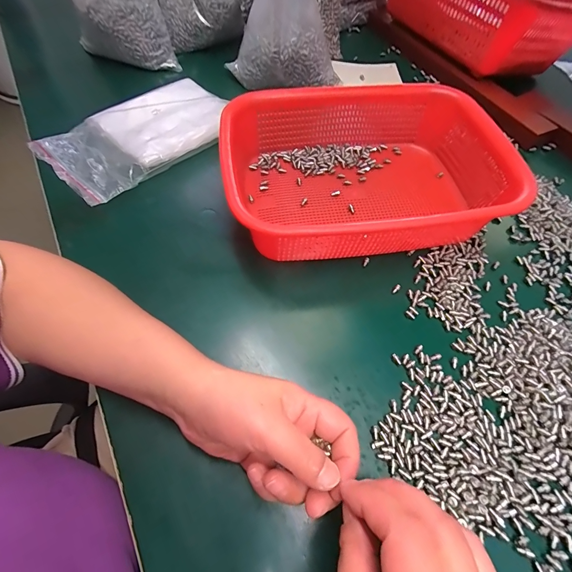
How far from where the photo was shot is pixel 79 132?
40.5 centimetres

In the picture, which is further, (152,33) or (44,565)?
(152,33)

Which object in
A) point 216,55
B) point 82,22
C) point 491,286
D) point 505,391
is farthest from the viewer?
point 216,55

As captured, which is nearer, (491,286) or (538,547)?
(538,547)

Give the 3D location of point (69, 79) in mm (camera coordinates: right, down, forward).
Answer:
(-405, -386, 576)

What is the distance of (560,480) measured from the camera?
0.742 ft

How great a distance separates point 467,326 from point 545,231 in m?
0.164

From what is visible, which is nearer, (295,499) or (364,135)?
(295,499)

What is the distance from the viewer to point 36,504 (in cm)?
19.8

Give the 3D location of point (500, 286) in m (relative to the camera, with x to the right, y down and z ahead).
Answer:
(0.215, 0.000, 0.309)

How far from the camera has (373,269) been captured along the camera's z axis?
0.318 m

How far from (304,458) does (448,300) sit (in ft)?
0.685

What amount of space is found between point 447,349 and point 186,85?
484mm

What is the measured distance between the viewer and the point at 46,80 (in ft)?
1.871

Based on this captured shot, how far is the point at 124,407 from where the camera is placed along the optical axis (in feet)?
0.813

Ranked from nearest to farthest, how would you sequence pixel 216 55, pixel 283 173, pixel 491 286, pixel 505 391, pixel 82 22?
pixel 505 391 < pixel 491 286 < pixel 283 173 < pixel 82 22 < pixel 216 55

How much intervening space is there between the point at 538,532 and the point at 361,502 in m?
0.157

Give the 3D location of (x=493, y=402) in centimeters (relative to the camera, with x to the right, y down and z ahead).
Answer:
(17.0, 9.6, 25.3)

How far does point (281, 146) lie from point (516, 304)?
312 mm

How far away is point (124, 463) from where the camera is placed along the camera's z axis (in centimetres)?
23.1

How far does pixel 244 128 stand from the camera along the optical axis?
13.66 inches

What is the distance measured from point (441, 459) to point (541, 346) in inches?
5.45

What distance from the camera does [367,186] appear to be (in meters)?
0.366
